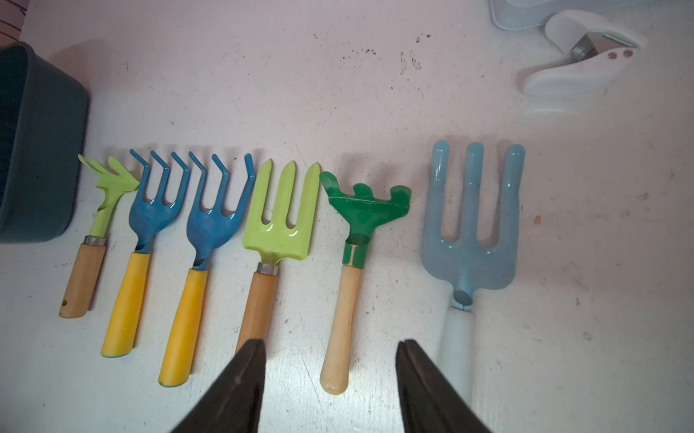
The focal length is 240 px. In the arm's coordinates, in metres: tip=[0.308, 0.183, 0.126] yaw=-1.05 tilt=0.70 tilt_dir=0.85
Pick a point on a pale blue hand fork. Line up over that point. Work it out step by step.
Pale blue hand fork: pixel (473, 266)
Going straight down, the gripper lands at: (375, 308)
Offset right in the image ≈ 0.075 m
Offset up in the image ≈ 0.033 m
Image right, in the arm's axes = (cos(yaw), sin(yaw)) = (cos(-1.05), sin(-1.05)) = (0.498, -0.867)
Image up, in the arm's axes = (-sin(yaw), cos(yaw)) = (0.867, 0.498)
Move = offset right · image right + offset up · image up = 0.075 · (0.498, -0.867) + 0.033 · (0.867, 0.498) = (0.066, -0.049) m
Goal = tip + move = (0.308, 0.183) + (0.066, -0.049) = (0.374, 0.134) m
Distance to move = √(0.066² + (-0.049)²) = 0.082 m
Already lined up (within 0.02 m)? 0.082 ≥ 0.02, so no
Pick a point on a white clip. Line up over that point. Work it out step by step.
White clip: pixel (598, 42)
Going straight down, the gripper lands at: (375, 308)
Offset right in the image ≈ 0.167 m
Offset up in the image ≈ 0.181 m
Image right, in the arm's axes = (cos(yaw), sin(yaw)) = (cos(-1.05), sin(-1.05)) = (0.498, -0.867)
Image up, in the arm's axes = (-sin(yaw), cos(yaw)) = (0.867, 0.498)
Move = offset right · image right + offset up · image up = 0.167 · (0.498, -0.867) + 0.181 · (0.867, 0.498) = (0.240, -0.055) m
Goal = tip + move = (0.308, 0.183) + (0.240, -0.055) = (0.548, 0.128) m
Distance to move = √(0.240² + (-0.055)²) = 0.246 m
Already lined up (within 0.02 m)? 0.246 ≥ 0.02, so no
